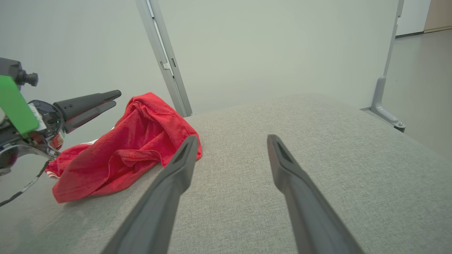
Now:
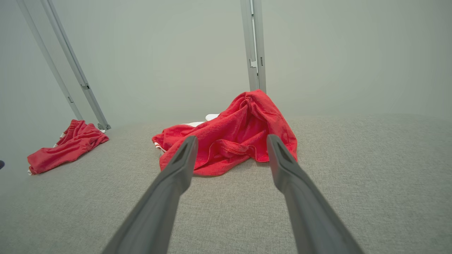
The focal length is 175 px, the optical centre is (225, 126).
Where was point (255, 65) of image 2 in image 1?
[168, 66]
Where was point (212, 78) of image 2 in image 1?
[126, 85]
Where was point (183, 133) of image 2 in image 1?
[82, 153]
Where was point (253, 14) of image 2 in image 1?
[153, 17]
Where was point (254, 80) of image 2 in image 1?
[171, 82]
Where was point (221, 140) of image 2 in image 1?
[117, 151]
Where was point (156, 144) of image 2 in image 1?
[49, 173]
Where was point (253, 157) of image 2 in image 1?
[160, 161]
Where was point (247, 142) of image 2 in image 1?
[146, 147]
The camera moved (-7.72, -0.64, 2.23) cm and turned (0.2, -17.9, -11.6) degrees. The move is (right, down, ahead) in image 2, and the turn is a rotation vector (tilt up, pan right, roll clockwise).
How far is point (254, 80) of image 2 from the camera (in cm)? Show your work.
Same point in image 1: (171, 82)
Lens distortion: small
Without the rotation = (171, 82) rotated by (-0.2, 17.9, 11.6) degrees = (236, 80)
Disparity in x = 236 − 254 = -18 px
Pixels from centre = 236 − 225 = 11 px
Depth = (focal length × move right − pixels from centre × move ahead) / disparity = (175 × (-7.72) − 11 × 2.23) / (-18) = (-1351 − 24.53) / (-18) = -1375.53 / (-18) = 76.4 cm
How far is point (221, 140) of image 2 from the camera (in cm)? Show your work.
Same point in image 1: (117, 151)
Lens distortion: small
Without the rotation = (117, 151) rotated by (-0.2, 17.9, 11.6) degrees = (179, 134)
Disparity in x = 179 − 221 = -42 px
Pixels from centre = 179 − 225 = -46 px
Depth = (focal length × move right − pixels from centre × move ahead) / disparity = (175 × (-7.72) − (-46) × 2.23) / (-42) = (-1351 − (-102.58)) / (-42) = -1248.42 / (-42) = 29.7 cm
